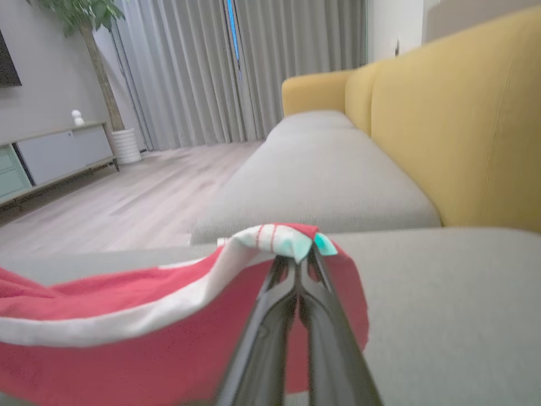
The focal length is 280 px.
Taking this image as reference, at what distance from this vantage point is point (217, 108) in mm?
3649

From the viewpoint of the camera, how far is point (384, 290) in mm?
295

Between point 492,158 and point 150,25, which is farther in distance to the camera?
point 150,25

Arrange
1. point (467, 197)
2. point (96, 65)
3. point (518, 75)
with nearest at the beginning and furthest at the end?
point (518, 75) → point (467, 197) → point (96, 65)

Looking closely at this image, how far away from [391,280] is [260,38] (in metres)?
3.574

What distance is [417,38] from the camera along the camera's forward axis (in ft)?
5.020

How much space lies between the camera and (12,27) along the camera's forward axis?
7.756ft

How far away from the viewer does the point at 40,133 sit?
2.168 meters

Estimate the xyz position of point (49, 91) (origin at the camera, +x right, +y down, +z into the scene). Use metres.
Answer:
(-1.956, -0.988, 2.650)

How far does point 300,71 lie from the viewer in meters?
3.340

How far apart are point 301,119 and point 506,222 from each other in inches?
69.30

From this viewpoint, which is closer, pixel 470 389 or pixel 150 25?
pixel 470 389

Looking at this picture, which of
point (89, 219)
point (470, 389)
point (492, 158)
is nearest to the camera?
point (470, 389)

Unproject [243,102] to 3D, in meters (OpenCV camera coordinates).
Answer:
(-0.322, -1.236, 3.578)

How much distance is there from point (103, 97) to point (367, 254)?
3.609 m

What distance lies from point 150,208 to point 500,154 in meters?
1.776

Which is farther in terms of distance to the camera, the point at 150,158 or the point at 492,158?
the point at 150,158

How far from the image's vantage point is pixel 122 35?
3.497 metres

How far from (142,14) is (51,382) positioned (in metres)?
4.133

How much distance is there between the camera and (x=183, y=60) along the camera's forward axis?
11.511 feet

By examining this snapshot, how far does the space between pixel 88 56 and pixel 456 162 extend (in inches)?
147.79

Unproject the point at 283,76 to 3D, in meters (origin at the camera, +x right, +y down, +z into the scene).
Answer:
(0.163, -1.481, 3.393)

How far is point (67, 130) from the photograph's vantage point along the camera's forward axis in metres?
2.398
